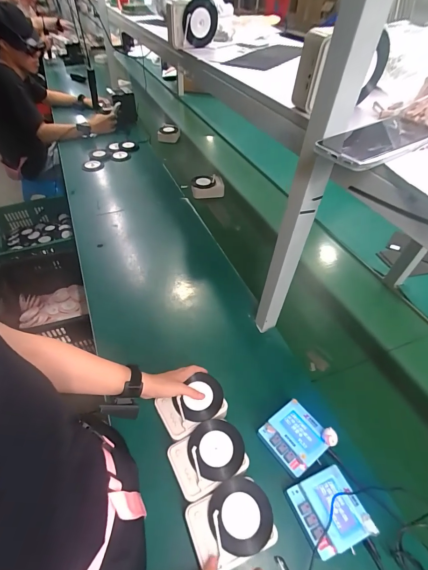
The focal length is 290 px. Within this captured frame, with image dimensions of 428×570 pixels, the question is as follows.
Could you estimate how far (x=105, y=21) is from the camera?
166.1 centimetres

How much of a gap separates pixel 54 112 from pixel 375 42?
2.098m

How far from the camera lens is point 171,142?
5.213 ft

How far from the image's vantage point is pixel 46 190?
5.918ft

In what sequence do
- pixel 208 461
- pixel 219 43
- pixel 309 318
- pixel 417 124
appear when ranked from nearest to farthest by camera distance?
1. pixel 417 124
2. pixel 208 461
3. pixel 219 43
4. pixel 309 318

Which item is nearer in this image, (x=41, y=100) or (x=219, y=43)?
(x=219, y=43)

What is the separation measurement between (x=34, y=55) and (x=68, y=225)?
0.805 m

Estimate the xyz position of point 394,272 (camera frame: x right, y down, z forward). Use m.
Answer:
(0.523, -0.032, 0.868)

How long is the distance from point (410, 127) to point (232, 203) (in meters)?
0.778

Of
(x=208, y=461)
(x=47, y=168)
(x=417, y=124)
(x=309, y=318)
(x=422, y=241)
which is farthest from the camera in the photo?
(x=47, y=168)

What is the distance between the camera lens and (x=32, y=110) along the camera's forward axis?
4.847 feet

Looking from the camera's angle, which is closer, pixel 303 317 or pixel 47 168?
pixel 303 317

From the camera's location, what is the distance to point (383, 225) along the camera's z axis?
1209 mm

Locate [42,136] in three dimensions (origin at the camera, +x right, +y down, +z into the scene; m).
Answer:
(-0.900, -0.769, 1.547)

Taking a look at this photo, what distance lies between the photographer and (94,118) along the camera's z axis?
1.742 m

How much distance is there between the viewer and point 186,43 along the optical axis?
863mm

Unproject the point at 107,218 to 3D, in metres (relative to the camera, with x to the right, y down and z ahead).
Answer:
(-0.397, -0.240, 1.079)

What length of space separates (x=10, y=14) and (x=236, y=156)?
1.185m

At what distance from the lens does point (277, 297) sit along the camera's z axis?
0.664m

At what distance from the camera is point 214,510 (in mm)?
433

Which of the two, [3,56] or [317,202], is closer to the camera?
[317,202]

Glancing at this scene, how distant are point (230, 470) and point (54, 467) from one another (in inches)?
13.31

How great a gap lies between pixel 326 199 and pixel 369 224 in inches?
8.25
